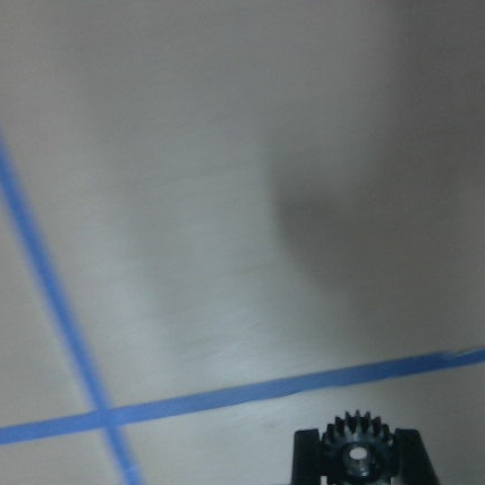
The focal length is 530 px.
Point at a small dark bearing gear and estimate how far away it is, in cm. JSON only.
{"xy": [359, 444], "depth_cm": 14.7}
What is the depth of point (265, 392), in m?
0.264
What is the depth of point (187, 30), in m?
0.216
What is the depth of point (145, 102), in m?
0.224
